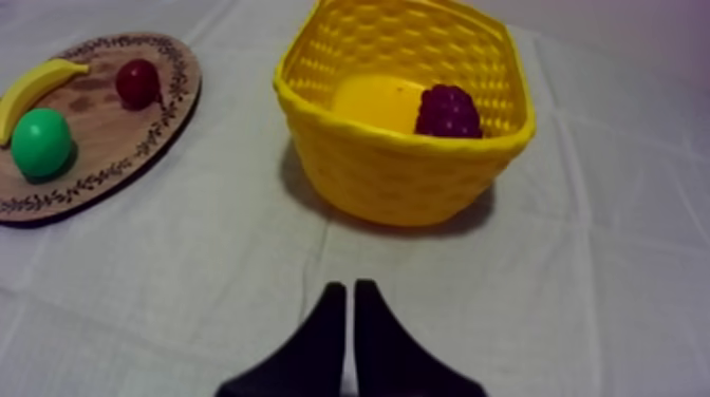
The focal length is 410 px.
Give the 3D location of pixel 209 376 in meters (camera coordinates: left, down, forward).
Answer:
(0.099, 0.112, 0.230)

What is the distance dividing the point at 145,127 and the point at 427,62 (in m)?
0.294

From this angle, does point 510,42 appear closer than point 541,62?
Yes

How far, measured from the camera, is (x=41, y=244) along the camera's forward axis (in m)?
0.266

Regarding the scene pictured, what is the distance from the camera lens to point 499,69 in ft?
1.165

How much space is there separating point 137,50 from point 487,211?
0.446 m

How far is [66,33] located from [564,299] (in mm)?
734

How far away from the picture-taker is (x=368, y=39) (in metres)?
0.400

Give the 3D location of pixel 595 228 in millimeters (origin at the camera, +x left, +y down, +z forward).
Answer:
(-214, 27, 341)

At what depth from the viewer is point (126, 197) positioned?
30.8 cm

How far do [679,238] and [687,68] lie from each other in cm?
44.1

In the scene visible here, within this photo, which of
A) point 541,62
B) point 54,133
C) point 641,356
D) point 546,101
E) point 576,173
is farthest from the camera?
point 541,62

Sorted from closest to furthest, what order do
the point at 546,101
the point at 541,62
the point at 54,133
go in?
1. the point at 54,133
2. the point at 546,101
3. the point at 541,62

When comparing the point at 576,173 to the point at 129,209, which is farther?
the point at 576,173

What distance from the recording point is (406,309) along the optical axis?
26.9 centimetres

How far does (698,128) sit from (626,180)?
0.931ft

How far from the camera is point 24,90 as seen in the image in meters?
0.347

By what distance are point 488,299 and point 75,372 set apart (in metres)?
0.302

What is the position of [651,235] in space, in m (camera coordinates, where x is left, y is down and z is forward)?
(-0.288, 0.037, 0.342)

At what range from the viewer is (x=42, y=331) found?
8.78 inches

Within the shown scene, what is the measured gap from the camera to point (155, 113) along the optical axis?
36.2 centimetres

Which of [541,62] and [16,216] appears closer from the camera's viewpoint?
[16,216]

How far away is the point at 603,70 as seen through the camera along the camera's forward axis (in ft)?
1.771
